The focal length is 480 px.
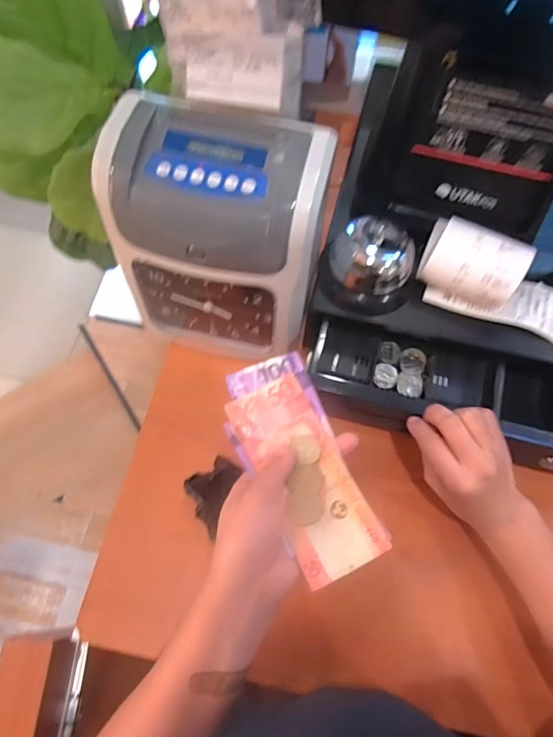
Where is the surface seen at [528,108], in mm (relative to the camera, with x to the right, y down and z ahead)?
(197, -202, 387)

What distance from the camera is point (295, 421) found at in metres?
0.376

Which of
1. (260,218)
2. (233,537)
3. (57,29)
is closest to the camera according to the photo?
(233,537)

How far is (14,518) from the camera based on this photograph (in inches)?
49.38

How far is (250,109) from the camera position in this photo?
39.7 cm

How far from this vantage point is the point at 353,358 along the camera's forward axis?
49.0 cm

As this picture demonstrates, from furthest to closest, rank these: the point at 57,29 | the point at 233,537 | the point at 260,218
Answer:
the point at 57,29
the point at 260,218
the point at 233,537

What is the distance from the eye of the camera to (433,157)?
1.415 ft

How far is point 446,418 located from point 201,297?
25.2cm

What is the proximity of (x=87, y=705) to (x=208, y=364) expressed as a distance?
36.5 cm

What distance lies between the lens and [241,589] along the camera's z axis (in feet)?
0.998

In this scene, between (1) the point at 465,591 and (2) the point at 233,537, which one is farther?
(1) the point at 465,591

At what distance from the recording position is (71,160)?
47.2 cm

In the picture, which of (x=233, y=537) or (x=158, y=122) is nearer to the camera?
(x=233, y=537)

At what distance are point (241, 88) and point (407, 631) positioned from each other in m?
0.477

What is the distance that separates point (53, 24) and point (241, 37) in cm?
19.0

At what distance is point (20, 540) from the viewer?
48.95 inches

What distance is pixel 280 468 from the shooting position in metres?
0.345

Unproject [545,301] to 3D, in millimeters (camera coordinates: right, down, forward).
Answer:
(259, -63, 463)

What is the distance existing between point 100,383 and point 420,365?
1203 mm

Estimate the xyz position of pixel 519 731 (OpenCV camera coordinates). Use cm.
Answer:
(20.8, 31.2, 38.8)

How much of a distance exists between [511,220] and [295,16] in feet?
0.819

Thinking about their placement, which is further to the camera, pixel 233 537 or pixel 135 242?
pixel 135 242
